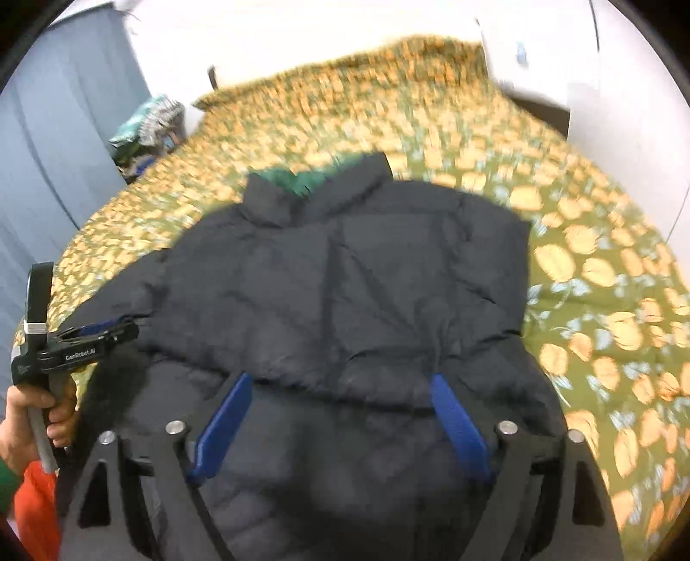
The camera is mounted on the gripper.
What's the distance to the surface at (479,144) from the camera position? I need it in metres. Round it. 0.40
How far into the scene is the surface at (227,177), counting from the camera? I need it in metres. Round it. 0.54
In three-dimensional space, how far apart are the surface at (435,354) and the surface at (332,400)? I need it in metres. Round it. 0.08
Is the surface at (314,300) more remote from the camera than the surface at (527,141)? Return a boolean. False
